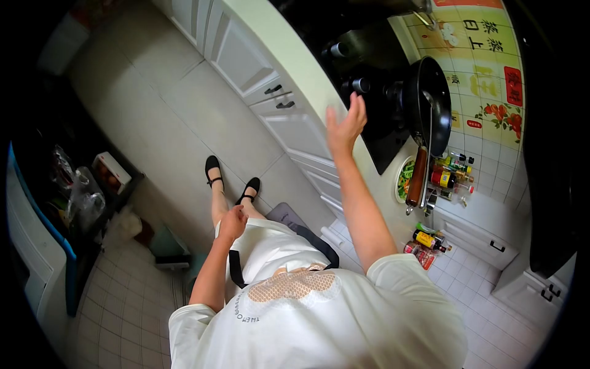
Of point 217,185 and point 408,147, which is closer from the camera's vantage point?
point 408,147

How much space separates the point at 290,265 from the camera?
36.4cm

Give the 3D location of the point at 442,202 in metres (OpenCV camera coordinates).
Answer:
(0.770, 0.061, 0.771)

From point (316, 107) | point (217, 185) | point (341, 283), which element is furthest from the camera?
point (217, 185)

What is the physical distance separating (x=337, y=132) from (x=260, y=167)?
0.863 meters

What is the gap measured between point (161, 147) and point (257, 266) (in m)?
0.876

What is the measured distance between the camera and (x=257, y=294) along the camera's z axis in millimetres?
248

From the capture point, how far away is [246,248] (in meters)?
0.553

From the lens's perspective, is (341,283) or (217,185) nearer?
(341,283)

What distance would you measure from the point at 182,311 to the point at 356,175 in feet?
1.479

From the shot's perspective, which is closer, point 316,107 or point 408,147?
point 316,107

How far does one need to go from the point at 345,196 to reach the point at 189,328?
15.50 inches

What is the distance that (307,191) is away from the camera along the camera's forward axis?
4.473 ft

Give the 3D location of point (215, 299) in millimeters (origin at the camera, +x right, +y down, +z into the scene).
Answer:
(-169, 230, 326)

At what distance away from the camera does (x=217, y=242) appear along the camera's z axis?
0.426 m

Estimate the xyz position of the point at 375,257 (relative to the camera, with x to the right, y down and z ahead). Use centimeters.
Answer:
(16.0, 13.3, 33.9)

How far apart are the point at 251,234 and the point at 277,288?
37.3 centimetres

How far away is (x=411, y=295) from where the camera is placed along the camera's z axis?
19.2cm

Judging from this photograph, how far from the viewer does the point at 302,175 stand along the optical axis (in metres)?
1.291

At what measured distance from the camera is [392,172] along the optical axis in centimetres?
64.4

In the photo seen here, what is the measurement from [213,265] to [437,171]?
100.0 cm

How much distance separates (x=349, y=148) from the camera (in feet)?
1.211

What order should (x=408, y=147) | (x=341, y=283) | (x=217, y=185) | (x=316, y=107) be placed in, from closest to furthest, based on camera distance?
(x=341, y=283)
(x=316, y=107)
(x=408, y=147)
(x=217, y=185)
